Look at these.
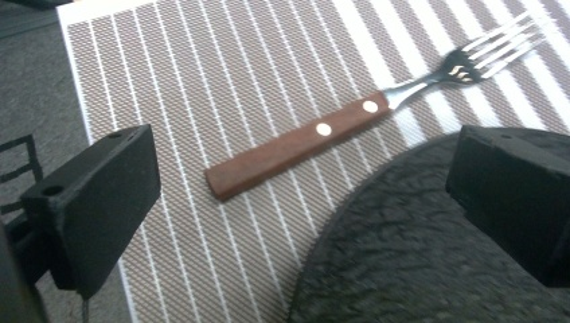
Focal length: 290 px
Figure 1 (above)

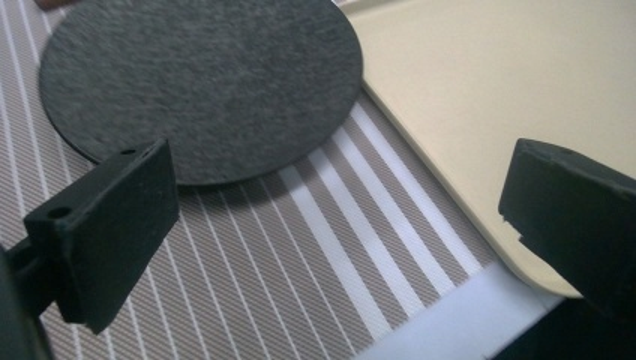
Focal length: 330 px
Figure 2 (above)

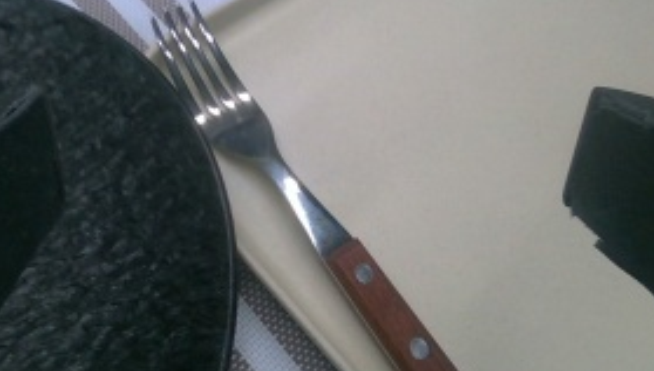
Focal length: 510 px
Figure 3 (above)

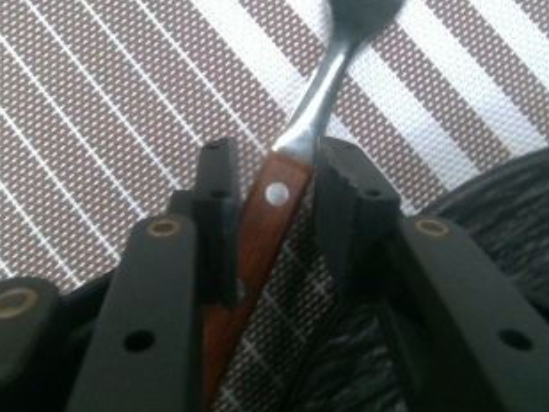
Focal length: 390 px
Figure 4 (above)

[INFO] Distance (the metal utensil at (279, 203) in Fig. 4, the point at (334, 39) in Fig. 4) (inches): 2.3
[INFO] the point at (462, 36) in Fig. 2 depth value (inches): 11.3
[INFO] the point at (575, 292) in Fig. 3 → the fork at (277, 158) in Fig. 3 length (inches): 4.6
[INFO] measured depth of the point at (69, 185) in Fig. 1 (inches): 2.2
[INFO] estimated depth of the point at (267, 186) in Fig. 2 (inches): 8.0
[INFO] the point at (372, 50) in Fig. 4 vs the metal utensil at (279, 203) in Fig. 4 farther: point at (372, 50) in Fig. 4
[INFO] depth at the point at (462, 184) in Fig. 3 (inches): 7.8
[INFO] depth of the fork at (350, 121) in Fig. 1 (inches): 5.6
